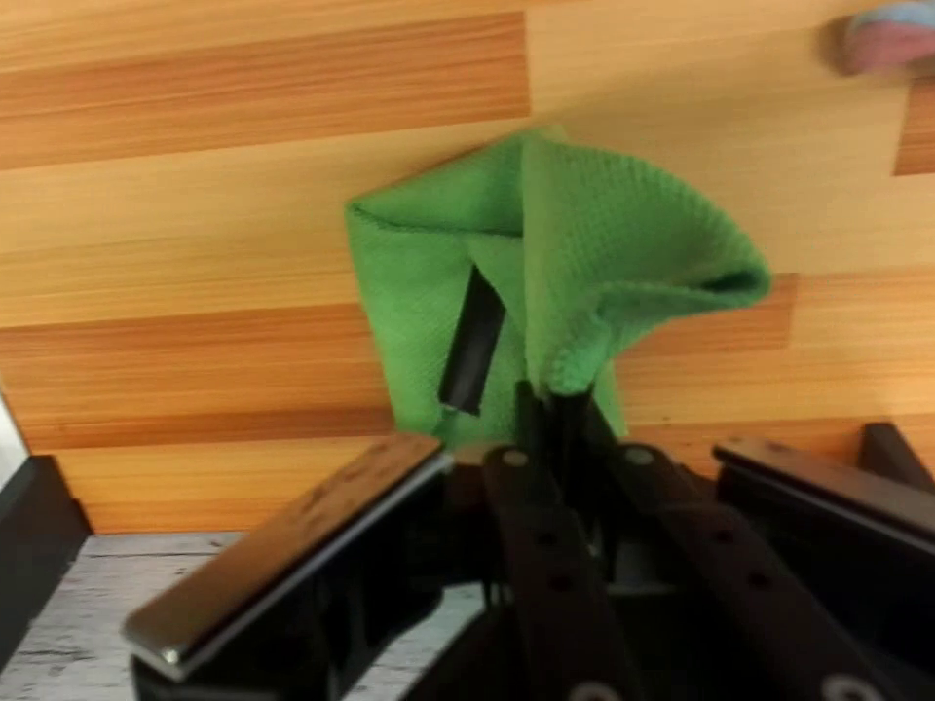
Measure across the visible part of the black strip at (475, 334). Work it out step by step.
Physical size ≈ 4.6 cm
Edges: (456, 411), (489, 283)
Apparent size = sqrt((489 - 456)^2 + (411 - 283)^2) = 132 px
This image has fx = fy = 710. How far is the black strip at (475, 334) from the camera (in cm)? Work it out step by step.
Depth = focal length * physical size / apparent size = 710 * 4.6 / 132 = 24.7 cm
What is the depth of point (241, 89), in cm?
23.2
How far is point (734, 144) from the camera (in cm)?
22.1
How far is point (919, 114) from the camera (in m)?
0.212
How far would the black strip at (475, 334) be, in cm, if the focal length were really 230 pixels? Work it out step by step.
Depth = focal length * physical size / apparent size = 230 * 4.6 / 132 = 8.0 cm
